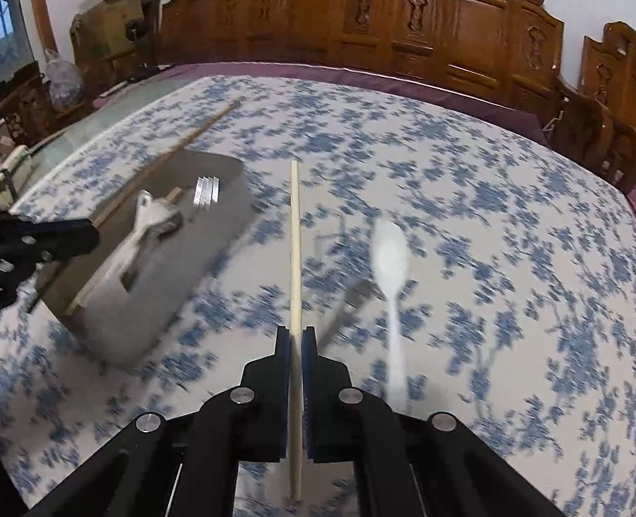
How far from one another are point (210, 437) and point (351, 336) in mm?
158

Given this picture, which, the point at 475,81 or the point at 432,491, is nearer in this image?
the point at 432,491

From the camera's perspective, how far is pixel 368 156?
0.364m

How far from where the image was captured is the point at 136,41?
44.96 inches

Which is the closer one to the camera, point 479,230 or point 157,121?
point 479,230

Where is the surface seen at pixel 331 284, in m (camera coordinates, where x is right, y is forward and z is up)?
(0.011, 0.238, -0.021)

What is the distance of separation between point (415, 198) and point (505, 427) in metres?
0.239

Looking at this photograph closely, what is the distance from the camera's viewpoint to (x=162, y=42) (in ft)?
4.389

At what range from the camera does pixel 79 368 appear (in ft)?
0.584

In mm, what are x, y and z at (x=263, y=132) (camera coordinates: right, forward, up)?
(-78, 412, 187)

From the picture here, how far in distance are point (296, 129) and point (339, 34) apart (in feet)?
3.153

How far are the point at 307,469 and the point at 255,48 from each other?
1572mm

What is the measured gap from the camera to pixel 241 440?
0.064m

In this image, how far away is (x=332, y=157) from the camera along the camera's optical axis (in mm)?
361

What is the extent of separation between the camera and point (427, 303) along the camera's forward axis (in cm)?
22.6

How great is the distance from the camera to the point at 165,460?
56 mm

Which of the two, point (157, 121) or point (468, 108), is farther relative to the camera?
point (468, 108)

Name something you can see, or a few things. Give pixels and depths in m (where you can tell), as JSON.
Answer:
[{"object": "tray", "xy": [219, 232], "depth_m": 0.244}, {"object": "white spoon", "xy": [390, 271], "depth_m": 0.236}, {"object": "pale chopstick", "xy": [295, 247]}]
